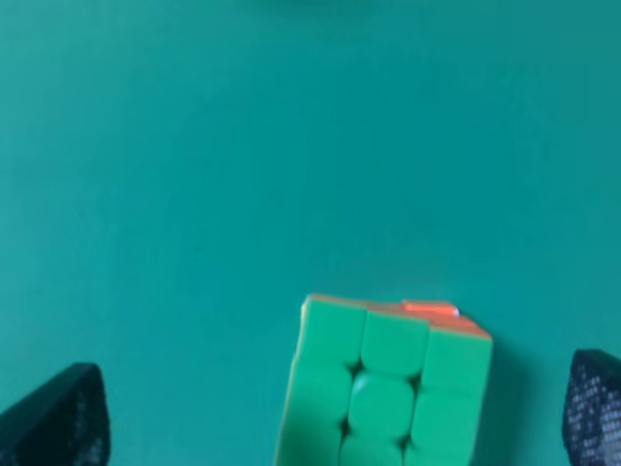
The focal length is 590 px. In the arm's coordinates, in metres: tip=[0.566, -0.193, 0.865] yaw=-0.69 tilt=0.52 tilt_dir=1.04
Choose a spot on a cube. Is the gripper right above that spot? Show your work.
Cube: at (382, 400)
Spot straight below the gripper: (330, 357)
Offset right in the image: about 0.015 m
Offset up in the image: about -0.011 m
Image right, in the arm's axes = (cos(yaw), sin(yaw)) = (cos(-0.69), sin(-0.69)) = (0.771, -0.637)
Image up, in the arm's axes = (-sin(yaw), cos(yaw)) = (0.637, 0.771)
Move = offset right * image right + offset up * image up = 0.015 * (0.771, -0.637) + (-0.011) * (0.637, 0.771) = (0.005, -0.018) m
Target = tip + move = (0.566, -0.193) + (0.005, -0.018) = (0.571, -0.211) m
Distance to move = sqrt(0.005^2 + (-0.018)^2) = 0.019 m
Lined up (within 0.02 m)? 0.019 < 0.02, so yes
